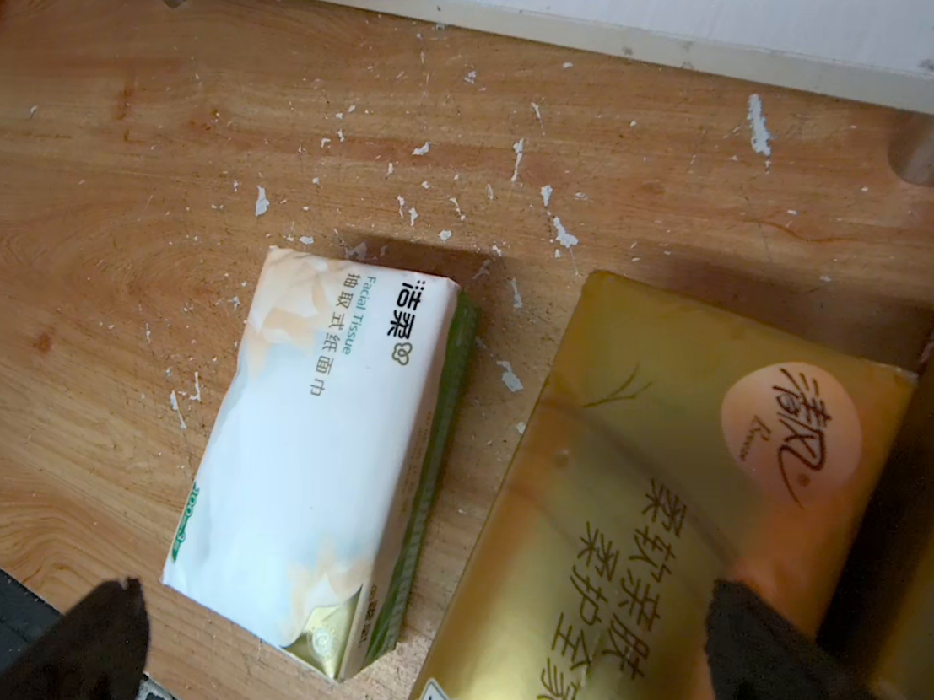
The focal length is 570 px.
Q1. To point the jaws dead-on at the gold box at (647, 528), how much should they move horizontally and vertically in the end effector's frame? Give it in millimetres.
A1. right: 53 millimetres and down: 24 millimetres

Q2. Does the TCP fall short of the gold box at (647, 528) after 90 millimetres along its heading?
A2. no

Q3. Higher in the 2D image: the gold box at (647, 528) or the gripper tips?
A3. the gold box at (647, 528)

